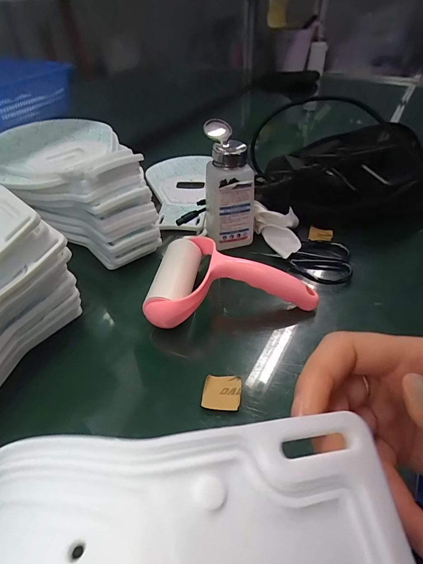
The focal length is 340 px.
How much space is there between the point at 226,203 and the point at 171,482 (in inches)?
13.62

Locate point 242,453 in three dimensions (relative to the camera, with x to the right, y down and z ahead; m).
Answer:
(0.009, 0.048, 0.095)

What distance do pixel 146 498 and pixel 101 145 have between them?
1.526 ft

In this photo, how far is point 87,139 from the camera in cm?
47.9

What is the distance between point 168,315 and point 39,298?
0.119 m

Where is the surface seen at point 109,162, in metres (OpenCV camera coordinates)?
(-0.103, -0.121, 0.343)

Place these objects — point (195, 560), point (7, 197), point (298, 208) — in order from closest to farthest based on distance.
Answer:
point (195, 560) → point (7, 197) → point (298, 208)

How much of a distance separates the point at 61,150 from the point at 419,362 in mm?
481

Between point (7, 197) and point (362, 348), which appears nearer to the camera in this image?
point (362, 348)

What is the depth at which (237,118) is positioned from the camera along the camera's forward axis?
1.310 metres

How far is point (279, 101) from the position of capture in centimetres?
108.7

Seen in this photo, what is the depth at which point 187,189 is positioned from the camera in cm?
57.0

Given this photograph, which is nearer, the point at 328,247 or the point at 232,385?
the point at 232,385

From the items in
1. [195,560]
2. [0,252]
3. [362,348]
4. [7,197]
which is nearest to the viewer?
[195,560]

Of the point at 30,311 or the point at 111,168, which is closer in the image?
the point at 30,311

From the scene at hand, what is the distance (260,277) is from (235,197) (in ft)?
0.355

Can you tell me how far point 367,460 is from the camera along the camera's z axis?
0.343 feet

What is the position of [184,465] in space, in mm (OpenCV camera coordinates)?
(-7, 49, 90)

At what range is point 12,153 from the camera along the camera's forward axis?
1.456 ft

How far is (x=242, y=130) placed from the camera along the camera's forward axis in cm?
135.9

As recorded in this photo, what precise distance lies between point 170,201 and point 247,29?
123.5 centimetres

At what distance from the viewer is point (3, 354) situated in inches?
11.70

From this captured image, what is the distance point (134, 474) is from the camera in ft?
0.289
